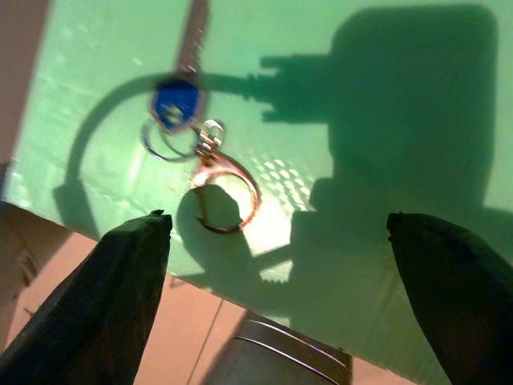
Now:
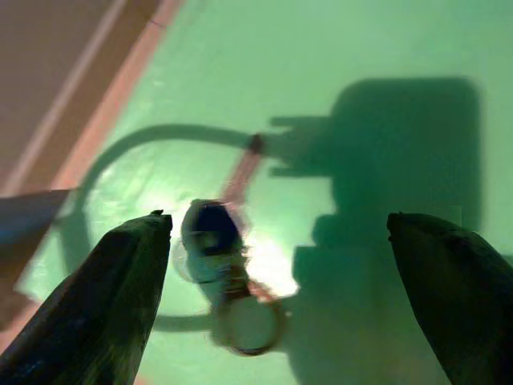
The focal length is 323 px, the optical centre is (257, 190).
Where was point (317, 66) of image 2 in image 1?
out of view
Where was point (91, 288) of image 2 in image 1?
on the gripper
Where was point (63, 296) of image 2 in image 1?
on the gripper
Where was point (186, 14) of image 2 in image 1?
out of view
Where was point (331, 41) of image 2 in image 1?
out of view
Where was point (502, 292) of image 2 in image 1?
on the gripper
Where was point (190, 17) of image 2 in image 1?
out of view
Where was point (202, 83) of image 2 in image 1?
out of view
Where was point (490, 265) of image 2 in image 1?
on the gripper
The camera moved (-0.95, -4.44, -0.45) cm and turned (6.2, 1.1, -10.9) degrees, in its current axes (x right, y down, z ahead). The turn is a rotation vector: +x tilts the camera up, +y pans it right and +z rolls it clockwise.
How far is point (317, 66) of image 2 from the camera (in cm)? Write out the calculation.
Match in image 1: out of view, so can't triangulate
Depth ≈ 12.0 cm
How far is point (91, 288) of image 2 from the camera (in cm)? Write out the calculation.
Match in image 1: it moves with the camera, so can't triangulate
Depth ≈ 6.3 cm
